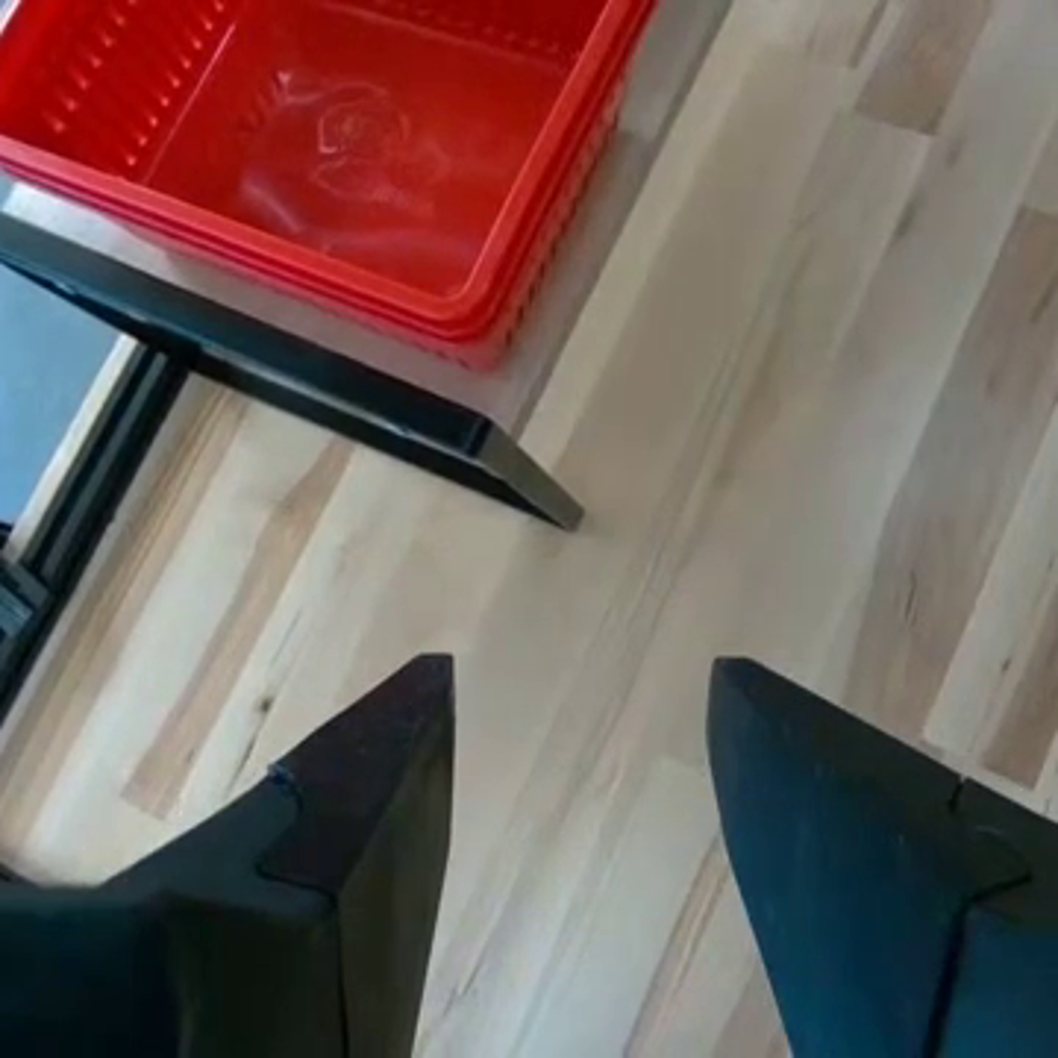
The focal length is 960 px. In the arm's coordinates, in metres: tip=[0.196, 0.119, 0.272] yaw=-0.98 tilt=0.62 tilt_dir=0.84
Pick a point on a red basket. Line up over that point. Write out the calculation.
Red basket: pixel (345, 145)
Where the gripper would land: (670, 758)
Gap right in the picture ~ -0.088 m
Gap up in the picture ~ 0.185 m
Picture right, in the arm's axes = (cos(yaw), sin(yaw)) = (cos(-0.98), sin(-0.98)) = (0.557, -0.830)
Picture up, in the arm's axes = (-sin(yaw), cos(yaw)) = (0.830, 0.557)
Move = gap right * picture right + gap up * picture up = -0.088 * (0.557, -0.830) + 0.185 * (0.830, 0.557) = (0.105, 0.176) m
Goal = tip + move = (0.196, 0.119) + (0.105, 0.176) = (0.301, 0.295) m
Length of the move = sqrt(0.105**2 + 0.176**2) = 0.205 m
Lined up to begin with (within 0.02 m)? 0.205 >= 0.02, so no
